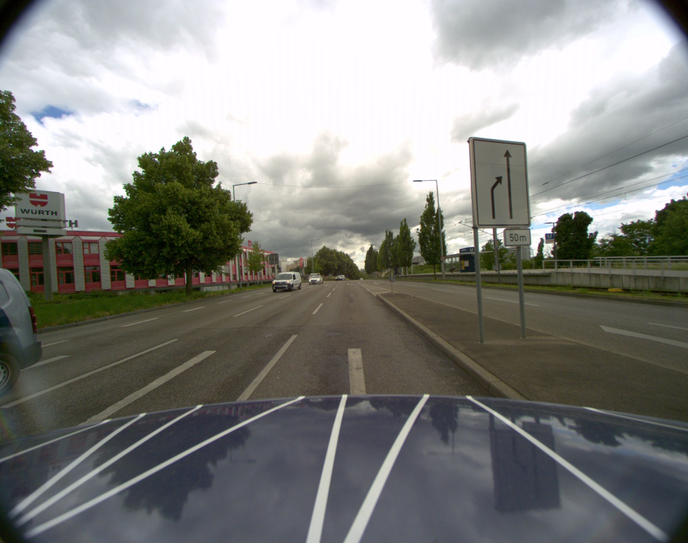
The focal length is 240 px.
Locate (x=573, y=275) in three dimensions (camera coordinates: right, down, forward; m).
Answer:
(16.74, 0.10, 17.71)

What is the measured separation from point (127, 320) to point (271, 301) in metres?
6.41

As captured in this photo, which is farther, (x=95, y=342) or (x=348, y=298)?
(x=348, y=298)

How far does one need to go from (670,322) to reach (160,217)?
2250 cm

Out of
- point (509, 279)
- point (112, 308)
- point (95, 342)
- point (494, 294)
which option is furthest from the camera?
point (509, 279)

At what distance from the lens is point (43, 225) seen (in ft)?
57.8

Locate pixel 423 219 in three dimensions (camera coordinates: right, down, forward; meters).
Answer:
(9.64, -6.79, 29.83)

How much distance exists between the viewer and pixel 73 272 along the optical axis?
27722mm

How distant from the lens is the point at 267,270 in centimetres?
5868

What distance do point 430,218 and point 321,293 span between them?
56.0ft

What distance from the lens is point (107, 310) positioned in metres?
11.3

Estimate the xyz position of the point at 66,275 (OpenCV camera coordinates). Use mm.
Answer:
(-31753, 105, 27505)

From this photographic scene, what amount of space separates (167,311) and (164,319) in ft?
11.7

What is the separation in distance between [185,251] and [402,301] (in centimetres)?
1443

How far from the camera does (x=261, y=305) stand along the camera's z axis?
12.8 m

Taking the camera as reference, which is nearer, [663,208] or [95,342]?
[95,342]

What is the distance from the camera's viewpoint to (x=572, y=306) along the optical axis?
8.97 m

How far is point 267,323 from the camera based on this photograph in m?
8.12

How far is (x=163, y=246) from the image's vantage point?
1648cm

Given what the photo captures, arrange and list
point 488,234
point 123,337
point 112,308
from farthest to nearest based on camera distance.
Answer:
point 112,308, point 123,337, point 488,234

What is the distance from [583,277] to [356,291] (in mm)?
16039

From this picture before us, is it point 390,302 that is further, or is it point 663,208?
point 663,208

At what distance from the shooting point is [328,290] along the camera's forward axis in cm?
2168
